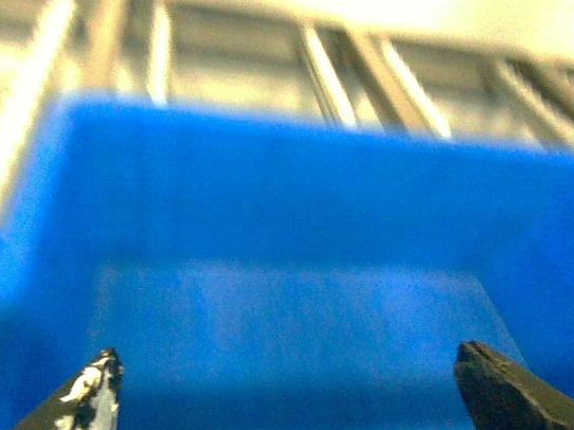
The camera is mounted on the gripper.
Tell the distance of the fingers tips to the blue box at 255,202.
9.8 inches

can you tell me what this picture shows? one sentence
a blurry close-up looking into an empty blue box, with the gripper's finger tips at the bottom corners and pale and tan strips in the background.

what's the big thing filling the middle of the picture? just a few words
an empty blue box

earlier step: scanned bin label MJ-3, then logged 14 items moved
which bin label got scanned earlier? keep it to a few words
bin label MJ-3

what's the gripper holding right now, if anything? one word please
nothing

